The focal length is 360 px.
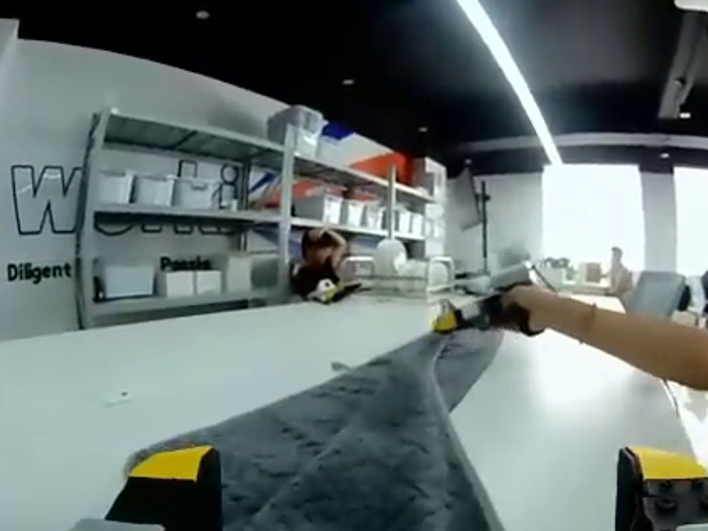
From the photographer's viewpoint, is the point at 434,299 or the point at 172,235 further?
the point at 172,235

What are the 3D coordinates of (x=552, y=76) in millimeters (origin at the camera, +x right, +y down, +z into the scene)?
(2101, -2210, 3170)

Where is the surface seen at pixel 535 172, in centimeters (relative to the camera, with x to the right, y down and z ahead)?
(329.3, -180.5, 589.1)

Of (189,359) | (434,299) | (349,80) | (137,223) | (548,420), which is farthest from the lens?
(349,80)

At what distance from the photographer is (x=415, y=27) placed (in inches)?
102.71

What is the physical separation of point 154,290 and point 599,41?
4300 mm

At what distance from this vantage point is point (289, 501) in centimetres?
19.5

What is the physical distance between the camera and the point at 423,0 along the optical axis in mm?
2224

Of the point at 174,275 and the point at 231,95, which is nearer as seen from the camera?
the point at 174,275

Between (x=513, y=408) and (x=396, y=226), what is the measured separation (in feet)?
12.738

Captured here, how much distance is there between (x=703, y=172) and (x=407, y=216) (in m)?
5.194

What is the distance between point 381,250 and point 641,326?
1.173 metres

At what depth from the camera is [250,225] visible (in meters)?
3.116

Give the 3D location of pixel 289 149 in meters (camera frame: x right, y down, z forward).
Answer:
(-0.537, -0.923, 2.723)

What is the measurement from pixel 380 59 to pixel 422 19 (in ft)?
2.466

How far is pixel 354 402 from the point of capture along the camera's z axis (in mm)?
377

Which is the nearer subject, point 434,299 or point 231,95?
point 434,299

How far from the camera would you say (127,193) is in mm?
1906

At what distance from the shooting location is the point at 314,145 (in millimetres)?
3095

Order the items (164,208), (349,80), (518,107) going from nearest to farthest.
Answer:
(164,208) < (349,80) < (518,107)

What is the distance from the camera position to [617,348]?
1.247 ft

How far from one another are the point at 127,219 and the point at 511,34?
11.796ft

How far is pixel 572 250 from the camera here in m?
5.359
